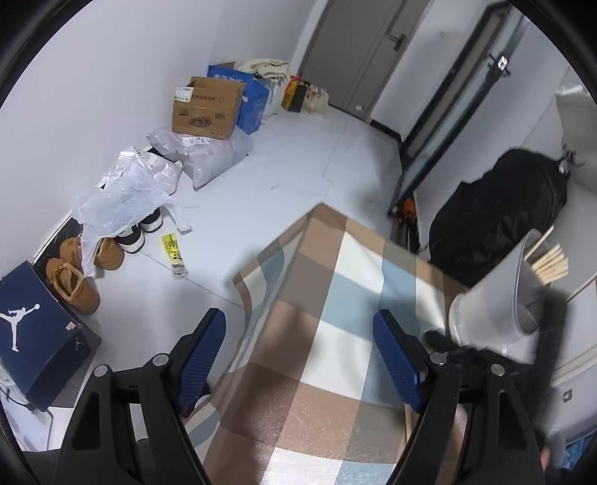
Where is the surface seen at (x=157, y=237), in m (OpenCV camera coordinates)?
(-0.450, -0.059, 0.642)

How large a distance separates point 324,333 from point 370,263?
0.115 m

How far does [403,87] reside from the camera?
5.184 feet

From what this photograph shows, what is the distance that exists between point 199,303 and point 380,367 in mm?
523

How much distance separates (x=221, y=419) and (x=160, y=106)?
39.78 inches

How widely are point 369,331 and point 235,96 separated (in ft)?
2.834

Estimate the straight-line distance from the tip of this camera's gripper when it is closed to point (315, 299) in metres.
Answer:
0.095

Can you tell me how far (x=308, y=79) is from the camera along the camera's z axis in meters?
1.847

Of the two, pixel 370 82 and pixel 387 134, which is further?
pixel 387 134

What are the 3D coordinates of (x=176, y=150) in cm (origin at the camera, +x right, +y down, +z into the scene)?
(-47.3, -40.8, 74.0)

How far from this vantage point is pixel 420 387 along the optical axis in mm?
61

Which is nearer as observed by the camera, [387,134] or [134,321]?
[134,321]

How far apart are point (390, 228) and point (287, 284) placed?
964 mm

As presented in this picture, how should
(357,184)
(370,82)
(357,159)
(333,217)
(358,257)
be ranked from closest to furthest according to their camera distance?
(358,257)
(333,217)
(357,184)
(357,159)
(370,82)

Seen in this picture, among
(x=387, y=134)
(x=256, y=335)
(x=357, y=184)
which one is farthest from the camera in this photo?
(x=387, y=134)

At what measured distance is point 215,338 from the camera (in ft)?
0.319

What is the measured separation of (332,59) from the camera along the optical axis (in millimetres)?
1607

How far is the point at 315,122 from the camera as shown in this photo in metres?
1.530

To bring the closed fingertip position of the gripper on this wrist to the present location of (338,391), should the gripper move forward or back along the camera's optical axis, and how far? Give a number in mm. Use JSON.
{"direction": "forward", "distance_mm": 46}

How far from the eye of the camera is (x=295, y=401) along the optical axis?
6.32 inches

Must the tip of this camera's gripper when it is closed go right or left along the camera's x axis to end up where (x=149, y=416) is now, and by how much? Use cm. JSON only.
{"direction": "left", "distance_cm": 4.3}

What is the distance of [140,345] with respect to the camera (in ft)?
1.514

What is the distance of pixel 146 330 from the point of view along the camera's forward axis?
489mm

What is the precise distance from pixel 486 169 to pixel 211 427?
41.41 inches

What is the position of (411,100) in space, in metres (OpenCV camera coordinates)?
(1.101, -1.499, 1.655)

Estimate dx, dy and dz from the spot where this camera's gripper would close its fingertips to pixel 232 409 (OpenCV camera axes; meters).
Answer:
(-0.050, 0.083, 0.011)

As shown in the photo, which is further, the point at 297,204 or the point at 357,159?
the point at 357,159
